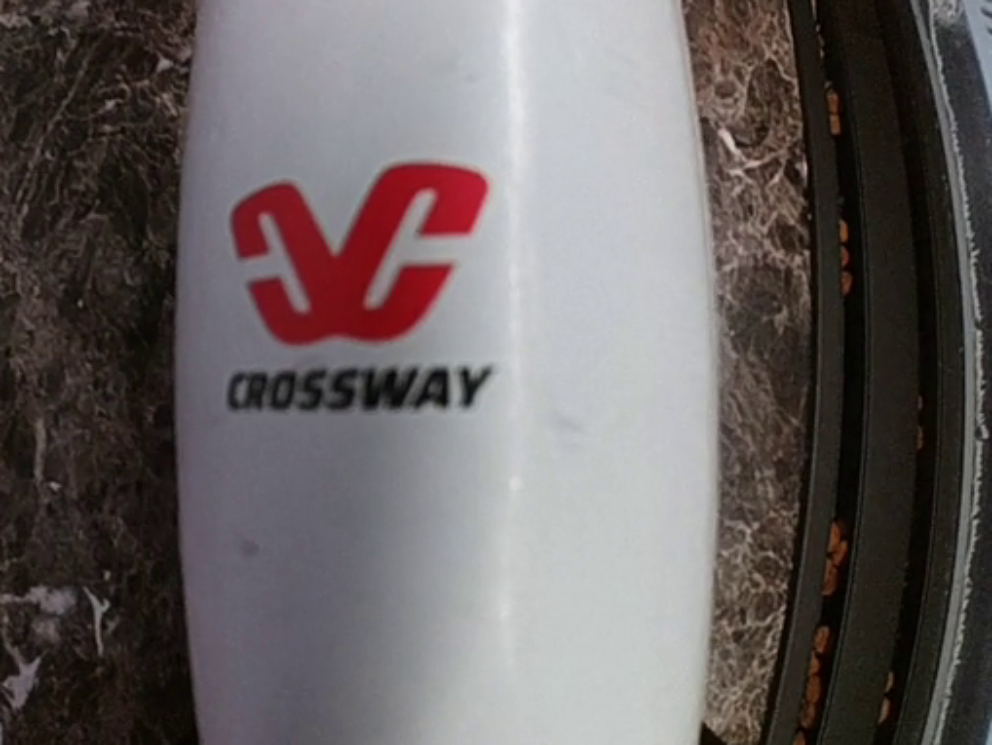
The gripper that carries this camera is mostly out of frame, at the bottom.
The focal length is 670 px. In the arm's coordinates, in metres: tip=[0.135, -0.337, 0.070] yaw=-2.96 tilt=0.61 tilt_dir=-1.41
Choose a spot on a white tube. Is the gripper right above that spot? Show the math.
White tube: pixel (449, 377)
Where the gripper would land: (445, 730)
Gap right in the image ≈ 0.000 m
Gap up in the image ≈ 0.046 m
Image right, in the arm's axes = (cos(yaw), sin(yaw)) = (cos(-2.96), sin(-2.96)) = (-0.984, -0.181)
Image up, in the arm's axes = (-sin(yaw), cos(yaw)) = (0.181, -0.984)
Move = gap right × image right + gap up × image up = 0.000 × (-0.984, -0.181) + 0.046 × (0.181, -0.984) = (0.008, -0.045) m
Target = tip + move = (0.135, -0.337) + (0.008, -0.045) = (0.143, -0.382) m
Length of the move = √(0.008² + (-0.045)²) = 0.046 m
Lined up (within 0.02 m)? 0.046 ≥ 0.02, so no
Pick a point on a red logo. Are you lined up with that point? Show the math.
Red logo: pixel (336, 279)
Where the gripper would land: (445, 730)
Gap right in the image ≈ -0.009 m
Gap up in the image ≈ 0.055 m
Image right, in the arm's axes = (cos(yaw), sin(yaw)) = (cos(-2.96), sin(-2.96)) = (-0.984, -0.181)
Image up, in the arm's axes = (-sin(yaw), cos(yaw)) = (0.181, -0.984)
Move = gap right × image right + gap up × image up = -0.009 × (-0.984, -0.181) + 0.055 × (0.181, -0.984) = (0.019, -0.052) m
Target = tip + move = (0.135, -0.337) + (0.019, -0.052) = (0.154, -0.389) m
Length of the move = √(0.019² + (-0.052)²) = 0.055 m
Lined up (within 0.02 m)? 0.055 ≥ 0.02, so no
